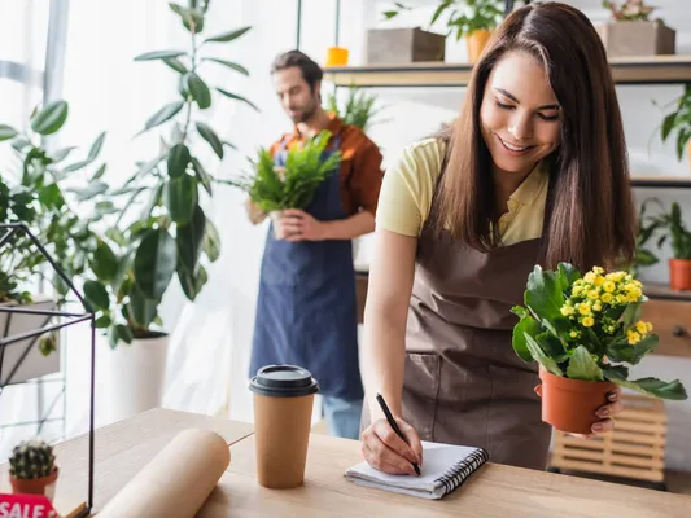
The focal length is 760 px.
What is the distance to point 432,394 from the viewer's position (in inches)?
60.2

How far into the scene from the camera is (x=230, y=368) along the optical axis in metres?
3.74

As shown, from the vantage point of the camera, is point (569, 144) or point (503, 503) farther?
point (569, 144)

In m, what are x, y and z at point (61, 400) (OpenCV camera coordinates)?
(-1.04, 0.52, 2.80)

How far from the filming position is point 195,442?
0.97 m

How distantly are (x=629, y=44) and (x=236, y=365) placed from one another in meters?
2.22

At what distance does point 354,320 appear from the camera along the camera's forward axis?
2924 mm

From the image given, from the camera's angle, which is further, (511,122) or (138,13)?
(138,13)

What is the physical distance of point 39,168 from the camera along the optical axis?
2.25 metres

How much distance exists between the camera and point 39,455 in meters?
0.71

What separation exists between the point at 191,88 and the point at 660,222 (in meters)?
2.00

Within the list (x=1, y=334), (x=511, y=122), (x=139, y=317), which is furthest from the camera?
(x=139, y=317)

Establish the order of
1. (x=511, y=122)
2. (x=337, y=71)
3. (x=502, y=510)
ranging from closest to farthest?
(x=502, y=510)
(x=511, y=122)
(x=337, y=71)

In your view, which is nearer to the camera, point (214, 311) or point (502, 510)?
point (502, 510)

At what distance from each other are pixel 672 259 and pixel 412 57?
136 cm

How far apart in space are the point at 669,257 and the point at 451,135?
2.18 m

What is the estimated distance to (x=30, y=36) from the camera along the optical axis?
2.48 m

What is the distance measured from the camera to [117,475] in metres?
1.03

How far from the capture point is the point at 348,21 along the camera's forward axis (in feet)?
12.4

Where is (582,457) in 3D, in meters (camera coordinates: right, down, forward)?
(0.97, 0.81, 3.09)

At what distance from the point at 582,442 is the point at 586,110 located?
2.14 m

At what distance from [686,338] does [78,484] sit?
98.2 inches

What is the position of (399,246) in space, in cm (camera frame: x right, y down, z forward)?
(10, -2, 144)
